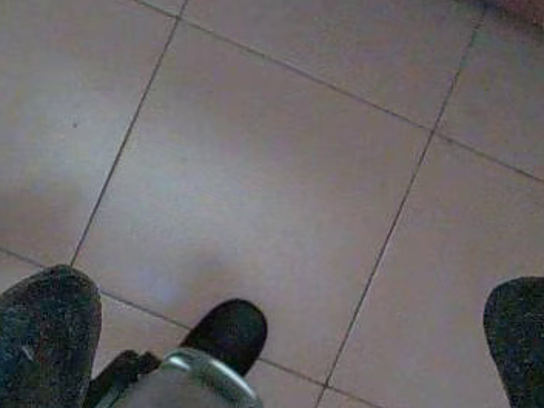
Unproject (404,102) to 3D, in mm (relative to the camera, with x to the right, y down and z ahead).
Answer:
(138, -105, 671)

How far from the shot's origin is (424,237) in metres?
0.664

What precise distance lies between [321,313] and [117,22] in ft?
1.193

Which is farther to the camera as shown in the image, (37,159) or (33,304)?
(37,159)

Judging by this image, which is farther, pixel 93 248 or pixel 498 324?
pixel 93 248

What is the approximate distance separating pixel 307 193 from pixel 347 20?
7.27 inches

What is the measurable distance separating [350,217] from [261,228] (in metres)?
0.094

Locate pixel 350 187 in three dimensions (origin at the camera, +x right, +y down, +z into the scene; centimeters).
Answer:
(8.1, -1.7, 65.8)

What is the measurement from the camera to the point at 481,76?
68.2 centimetres

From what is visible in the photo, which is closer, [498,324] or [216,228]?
[498,324]

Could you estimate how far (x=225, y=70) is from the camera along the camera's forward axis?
0.651m

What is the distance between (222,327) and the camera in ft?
1.995

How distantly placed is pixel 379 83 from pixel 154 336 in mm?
351

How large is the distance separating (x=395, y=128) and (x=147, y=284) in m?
0.305

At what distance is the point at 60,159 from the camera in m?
0.623

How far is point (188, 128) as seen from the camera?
2.104ft

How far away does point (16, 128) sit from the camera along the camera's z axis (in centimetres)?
61.9

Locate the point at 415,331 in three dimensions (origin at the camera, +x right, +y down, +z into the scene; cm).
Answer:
(15.1, 13.6, 65.7)

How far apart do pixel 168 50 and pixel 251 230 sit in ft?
0.664

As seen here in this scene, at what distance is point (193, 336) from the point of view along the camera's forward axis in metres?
0.612

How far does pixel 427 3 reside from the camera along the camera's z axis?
68.1 cm
